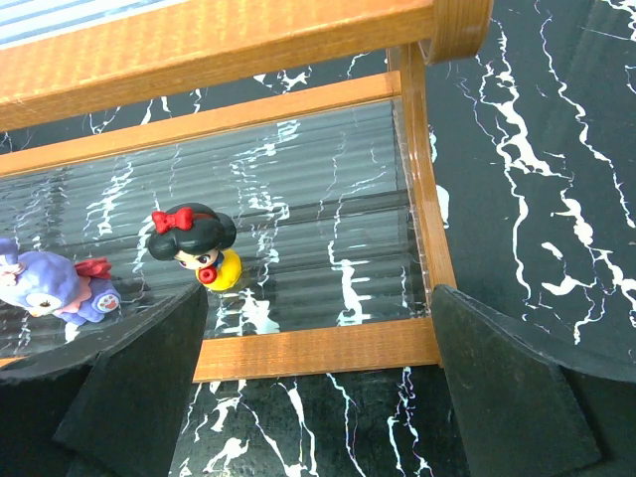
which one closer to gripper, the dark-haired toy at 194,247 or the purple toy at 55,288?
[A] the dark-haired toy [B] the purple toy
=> [A]
